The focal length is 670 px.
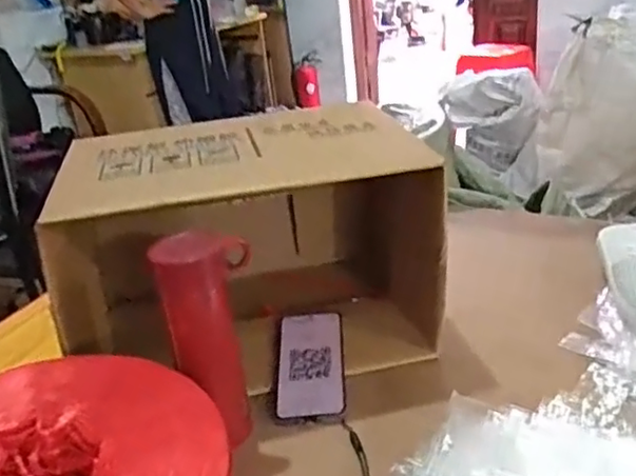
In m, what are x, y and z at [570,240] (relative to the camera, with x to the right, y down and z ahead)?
(0.440, 0.005, 1.155)

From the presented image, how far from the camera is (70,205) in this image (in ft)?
2.30

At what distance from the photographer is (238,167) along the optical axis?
760mm

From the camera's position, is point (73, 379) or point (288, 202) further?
point (288, 202)

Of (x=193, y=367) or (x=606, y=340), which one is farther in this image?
(x=606, y=340)

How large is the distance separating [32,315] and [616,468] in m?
0.81

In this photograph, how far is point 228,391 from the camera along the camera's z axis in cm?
69.4

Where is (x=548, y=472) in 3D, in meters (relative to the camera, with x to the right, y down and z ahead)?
(0.203, 0.206, 0.583)

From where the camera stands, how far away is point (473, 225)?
4.018 feet

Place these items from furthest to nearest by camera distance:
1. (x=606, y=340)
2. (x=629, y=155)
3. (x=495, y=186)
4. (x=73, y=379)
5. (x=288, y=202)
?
(x=629, y=155) > (x=495, y=186) > (x=288, y=202) > (x=606, y=340) > (x=73, y=379)

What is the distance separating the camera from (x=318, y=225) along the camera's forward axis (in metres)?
1.02

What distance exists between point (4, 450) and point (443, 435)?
1.226 feet

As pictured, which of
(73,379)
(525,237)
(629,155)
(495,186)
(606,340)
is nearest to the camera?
(73,379)

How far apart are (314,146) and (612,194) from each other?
7.473 feet

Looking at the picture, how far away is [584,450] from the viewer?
603mm

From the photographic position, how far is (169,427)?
1.793 ft

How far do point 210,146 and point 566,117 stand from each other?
2.17 meters

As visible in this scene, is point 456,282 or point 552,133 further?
point 552,133

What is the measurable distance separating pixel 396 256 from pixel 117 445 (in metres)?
0.43

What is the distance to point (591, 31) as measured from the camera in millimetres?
2518

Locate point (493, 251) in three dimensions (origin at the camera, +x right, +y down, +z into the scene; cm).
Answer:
(30.7, 2.3, 116.4)

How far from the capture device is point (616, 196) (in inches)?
106.93

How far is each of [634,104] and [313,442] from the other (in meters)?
2.25
